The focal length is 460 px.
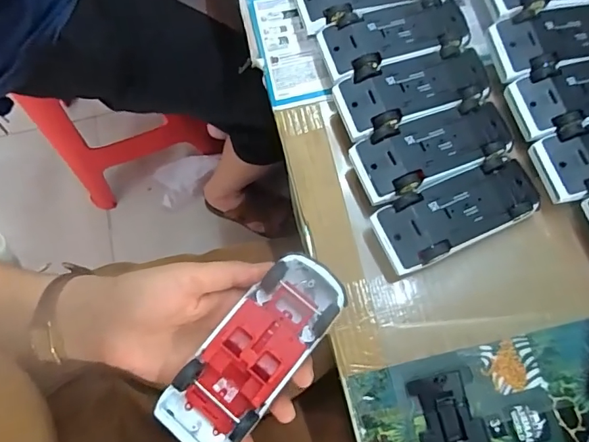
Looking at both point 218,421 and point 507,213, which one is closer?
point 218,421

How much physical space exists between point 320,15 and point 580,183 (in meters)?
0.246

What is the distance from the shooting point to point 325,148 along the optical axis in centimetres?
40.0

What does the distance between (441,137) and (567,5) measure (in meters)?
0.159

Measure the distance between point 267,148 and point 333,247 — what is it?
419 mm

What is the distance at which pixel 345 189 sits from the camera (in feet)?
1.303

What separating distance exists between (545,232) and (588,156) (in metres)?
0.065

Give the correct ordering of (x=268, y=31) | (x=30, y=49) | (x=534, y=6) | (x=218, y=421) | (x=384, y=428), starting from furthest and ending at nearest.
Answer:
(x=30, y=49)
(x=268, y=31)
(x=534, y=6)
(x=384, y=428)
(x=218, y=421)

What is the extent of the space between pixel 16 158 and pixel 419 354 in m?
1.308

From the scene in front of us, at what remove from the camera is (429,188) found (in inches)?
13.54

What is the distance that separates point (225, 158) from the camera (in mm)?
1042

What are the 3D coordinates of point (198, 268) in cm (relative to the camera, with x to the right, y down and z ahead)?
(-6.0, 3.0, 28.8)

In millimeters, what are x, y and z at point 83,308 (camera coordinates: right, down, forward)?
(-129, 54, 283)

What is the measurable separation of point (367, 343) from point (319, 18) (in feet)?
0.898

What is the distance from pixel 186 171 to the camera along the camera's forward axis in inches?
41.95

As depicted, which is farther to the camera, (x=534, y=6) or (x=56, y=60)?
(x=56, y=60)

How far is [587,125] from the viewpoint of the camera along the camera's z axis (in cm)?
34.6

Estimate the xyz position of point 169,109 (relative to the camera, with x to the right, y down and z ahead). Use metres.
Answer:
(-0.193, -0.171, 0.708)

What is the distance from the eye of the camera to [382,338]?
356 mm

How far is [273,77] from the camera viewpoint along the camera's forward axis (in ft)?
1.389

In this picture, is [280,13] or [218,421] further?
[280,13]

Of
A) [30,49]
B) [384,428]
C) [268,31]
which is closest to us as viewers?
[384,428]

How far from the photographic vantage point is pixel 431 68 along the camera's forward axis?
374mm
